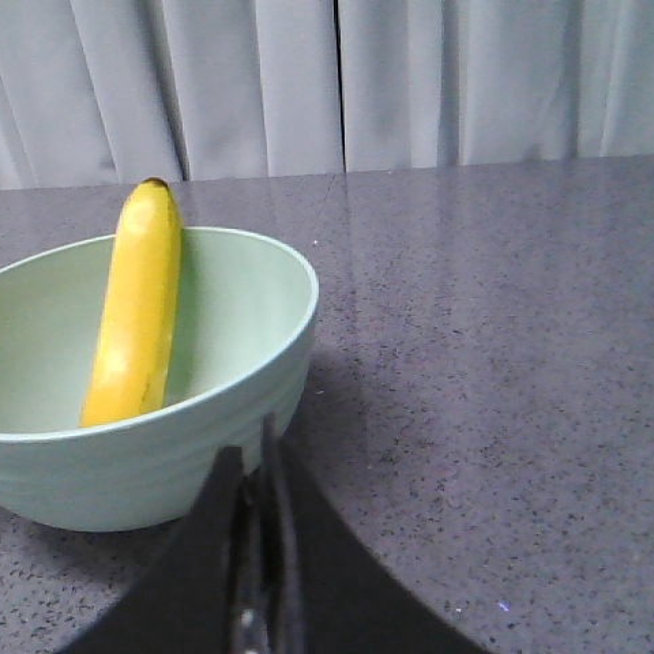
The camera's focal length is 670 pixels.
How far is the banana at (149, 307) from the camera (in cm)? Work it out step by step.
True size ≈ 3.9 cm
Edge pixels: (106, 299), (175, 313)
Apparent size = √((175 - 106)² + (313 - 299)²) = 70 px
Depth = focal length × true size / apparent size = 670 × 3.9 / 70 = 37.3 cm
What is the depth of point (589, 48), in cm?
66.3
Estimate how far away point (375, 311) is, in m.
0.486
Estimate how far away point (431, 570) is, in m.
0.285
